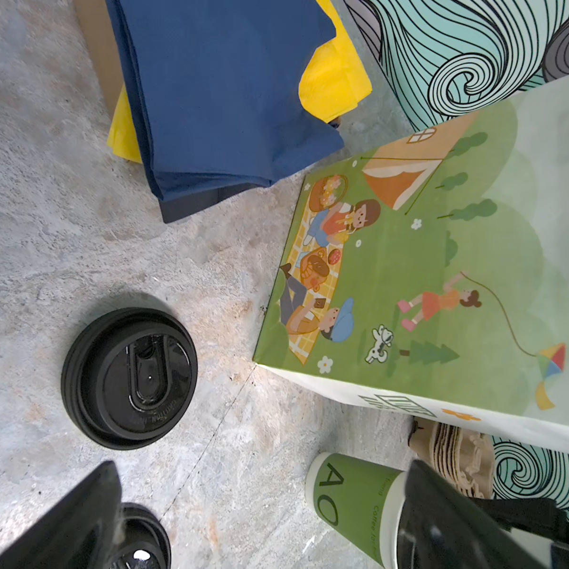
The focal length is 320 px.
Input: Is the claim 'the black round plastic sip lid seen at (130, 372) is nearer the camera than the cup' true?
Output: yes
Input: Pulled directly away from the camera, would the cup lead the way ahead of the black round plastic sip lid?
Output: yes
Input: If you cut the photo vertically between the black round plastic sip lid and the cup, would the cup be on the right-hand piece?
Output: yes
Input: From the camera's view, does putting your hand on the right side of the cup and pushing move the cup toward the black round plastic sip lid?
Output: yes
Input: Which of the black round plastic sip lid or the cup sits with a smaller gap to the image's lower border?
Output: the cup
